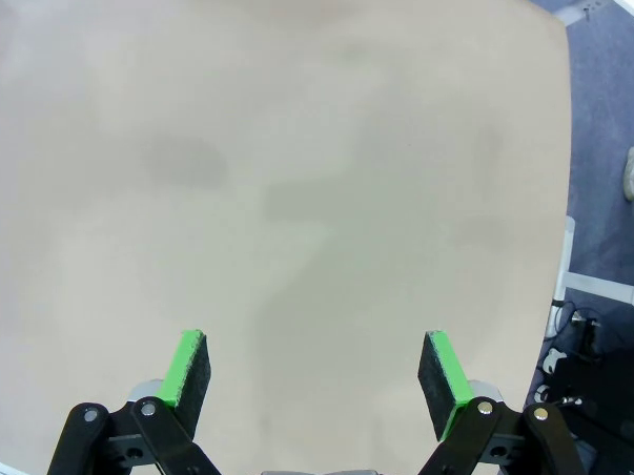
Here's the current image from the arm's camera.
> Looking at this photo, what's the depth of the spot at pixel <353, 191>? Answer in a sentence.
The spot at pixel <353, 191> has a depth from the camera of 30.3 cm.
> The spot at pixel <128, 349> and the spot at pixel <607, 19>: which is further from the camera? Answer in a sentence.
Between the spot at pixel <607, 19> and the spot at pixel <128, 349>, the one that lies farther from the camera is the spot at pixel <607, 19>.
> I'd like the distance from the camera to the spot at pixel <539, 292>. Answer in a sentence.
The spot at pixel <539, 292> sits 33.8 cm from the camera.
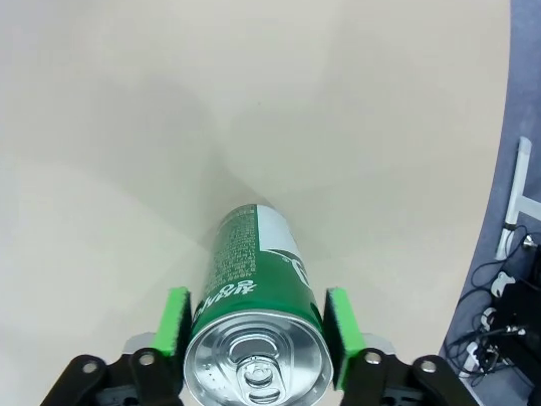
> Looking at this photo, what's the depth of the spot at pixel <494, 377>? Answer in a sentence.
The spot at pixel <494, 377> has a depth from the camera of 148.6 cm.
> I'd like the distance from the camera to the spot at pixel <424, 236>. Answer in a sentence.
The spot at pixel <424, 236> sits 25.9 cm from the camera.
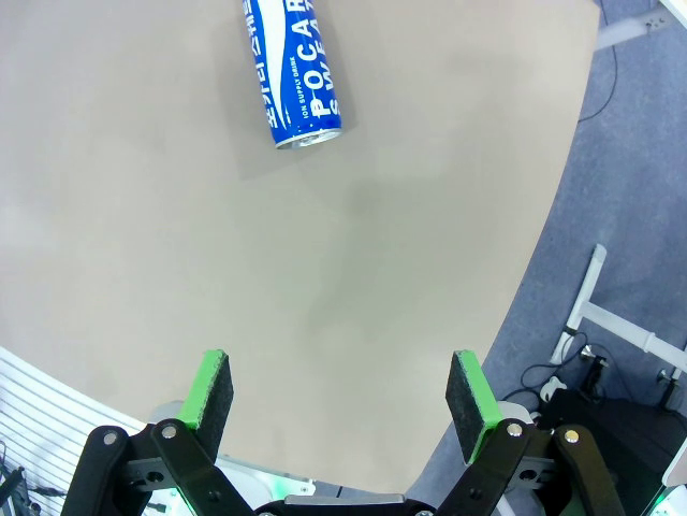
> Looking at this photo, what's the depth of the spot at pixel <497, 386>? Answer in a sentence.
The spot at pixel <497, 386> has a depth from the camera of 136.7 cm.
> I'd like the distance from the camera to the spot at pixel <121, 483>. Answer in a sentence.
The spot at pixel <121, 483> sits 7.8 cm from the camera.
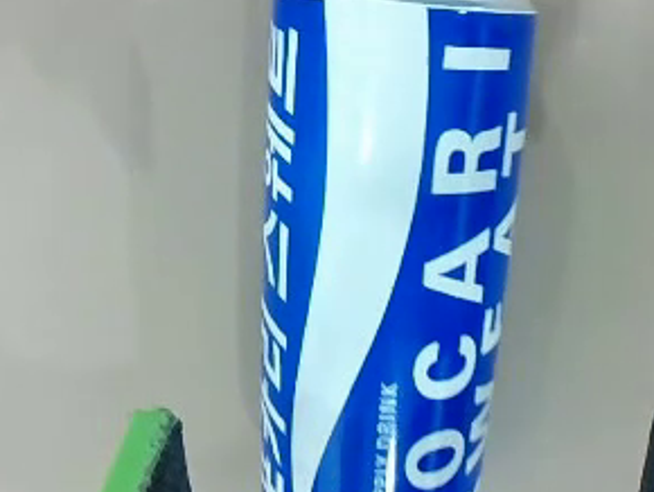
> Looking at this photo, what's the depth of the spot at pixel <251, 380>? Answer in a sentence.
The spot at pixel <251, 380> has a depth from the camera of 21.7 cm.
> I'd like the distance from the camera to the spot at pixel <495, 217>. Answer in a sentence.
The spot at pixel <495, 217> sits 15.0 cm from the camera.
